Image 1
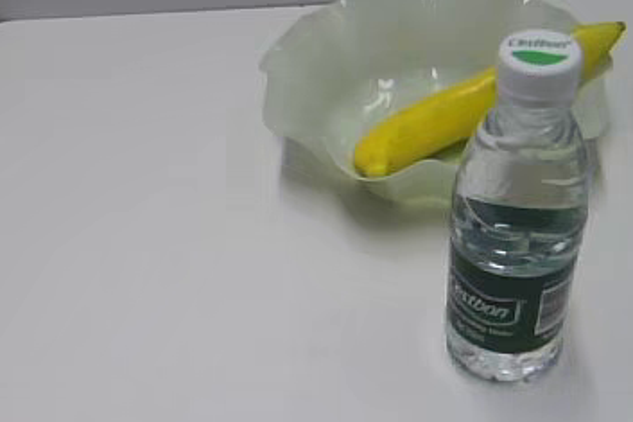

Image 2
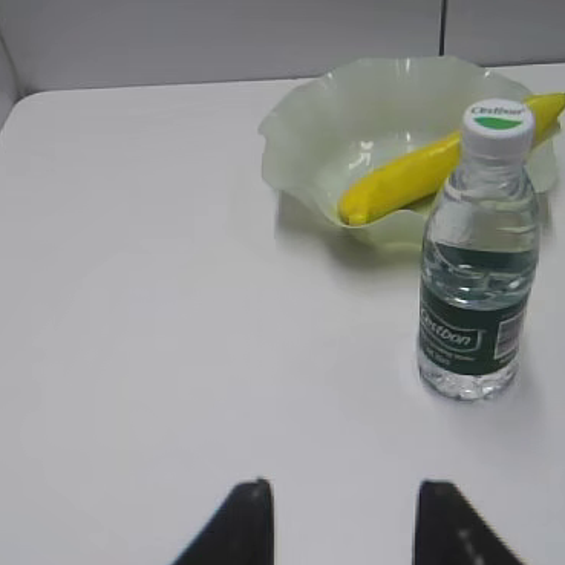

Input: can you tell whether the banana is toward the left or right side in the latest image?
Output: Right
